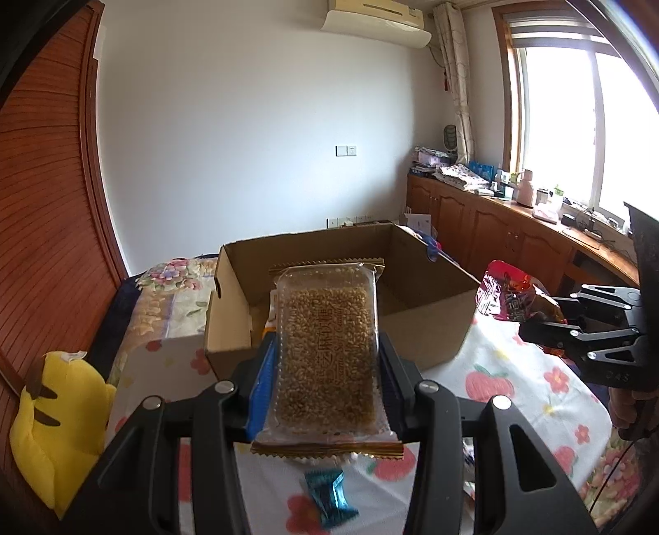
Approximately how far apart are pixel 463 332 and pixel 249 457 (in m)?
0.29

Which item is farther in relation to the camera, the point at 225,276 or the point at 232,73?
the point at 232,73

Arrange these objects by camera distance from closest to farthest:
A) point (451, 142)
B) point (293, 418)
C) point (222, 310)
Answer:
point (293, 418) → point (222, 310) → point (451, 142)

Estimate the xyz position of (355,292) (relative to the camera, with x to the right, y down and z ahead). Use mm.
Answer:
(13, 9, 118)

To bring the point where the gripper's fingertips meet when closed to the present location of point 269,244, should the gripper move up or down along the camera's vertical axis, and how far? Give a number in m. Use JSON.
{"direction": "up", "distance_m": 0.081}

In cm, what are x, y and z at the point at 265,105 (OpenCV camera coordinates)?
(-43.5, -117.5, 145.8)

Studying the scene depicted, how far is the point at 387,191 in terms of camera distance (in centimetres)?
207.6

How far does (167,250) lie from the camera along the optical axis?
1731 mm

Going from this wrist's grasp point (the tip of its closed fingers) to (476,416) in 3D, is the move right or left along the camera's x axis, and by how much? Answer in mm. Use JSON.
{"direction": "right", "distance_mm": 48}

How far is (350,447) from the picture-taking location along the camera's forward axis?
0.259 ft

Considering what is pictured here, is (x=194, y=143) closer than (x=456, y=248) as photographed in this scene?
Yes

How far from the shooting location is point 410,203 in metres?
2.10

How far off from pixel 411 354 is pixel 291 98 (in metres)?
1.84

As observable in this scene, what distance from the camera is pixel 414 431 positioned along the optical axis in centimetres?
6.1

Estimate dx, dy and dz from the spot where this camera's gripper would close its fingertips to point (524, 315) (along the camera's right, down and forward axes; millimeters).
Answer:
(151, -3, 18)

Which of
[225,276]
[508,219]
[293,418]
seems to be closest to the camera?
[293,418]

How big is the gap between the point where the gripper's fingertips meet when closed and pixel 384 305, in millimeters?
319

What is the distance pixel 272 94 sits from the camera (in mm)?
1425

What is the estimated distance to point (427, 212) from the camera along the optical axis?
1916mm

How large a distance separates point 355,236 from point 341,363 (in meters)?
0.35

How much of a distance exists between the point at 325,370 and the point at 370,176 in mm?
2077

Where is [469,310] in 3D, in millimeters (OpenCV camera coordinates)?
(170, 44, 266)

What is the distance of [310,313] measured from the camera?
112 mm

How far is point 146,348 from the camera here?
0.33m

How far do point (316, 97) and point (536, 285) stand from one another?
1897mm

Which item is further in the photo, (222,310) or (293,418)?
(222,310)

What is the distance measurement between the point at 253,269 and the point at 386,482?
360 millimetres
